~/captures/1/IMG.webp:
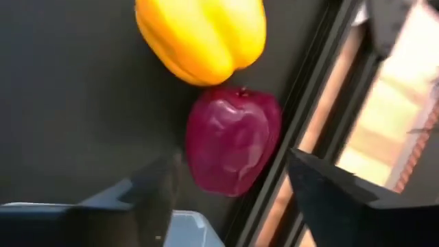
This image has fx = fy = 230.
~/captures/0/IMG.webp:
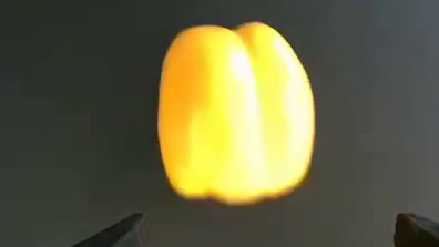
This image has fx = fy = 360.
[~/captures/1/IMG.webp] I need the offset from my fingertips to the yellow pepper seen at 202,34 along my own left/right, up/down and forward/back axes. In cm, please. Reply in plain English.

Expressed in the hand's own frame, the displacement to the yellow pepper seen at 202,34 is 2.0 centimeters left, 5.9 centimeters up and 4.1 centimeters forward.

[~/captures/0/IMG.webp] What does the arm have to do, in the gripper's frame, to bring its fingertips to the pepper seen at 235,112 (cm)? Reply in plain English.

My fingers reach the pepper seen at 235,112 once I move 1.5 centimeters left, 3.0 centimeters up and 4.0 centimeters forward.

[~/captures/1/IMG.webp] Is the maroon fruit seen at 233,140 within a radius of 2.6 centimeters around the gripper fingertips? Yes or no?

No.

